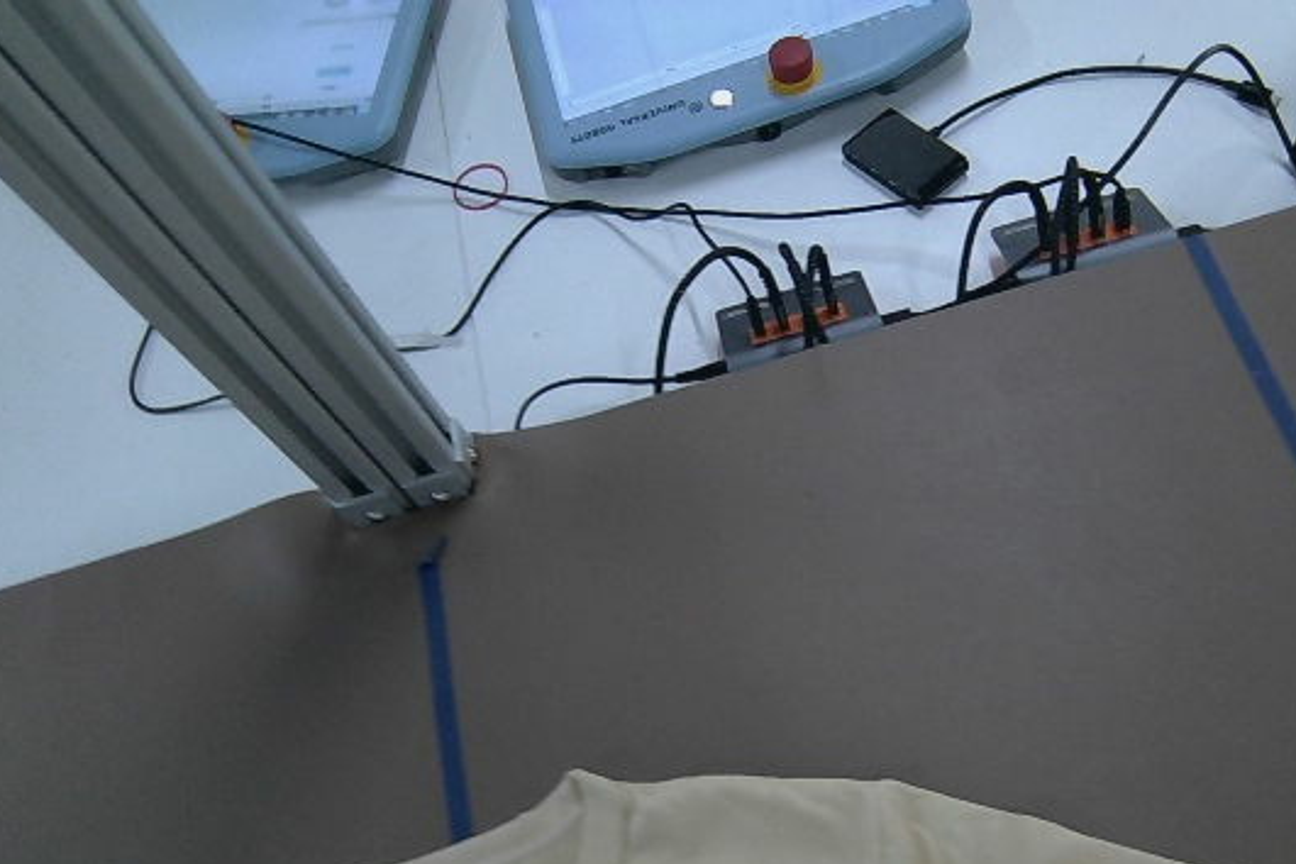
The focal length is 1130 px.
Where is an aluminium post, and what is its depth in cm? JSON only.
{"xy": [252, 296], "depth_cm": 41.6}
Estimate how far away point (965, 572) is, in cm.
49.8
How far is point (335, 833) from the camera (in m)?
0.494
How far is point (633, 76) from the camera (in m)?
0.762
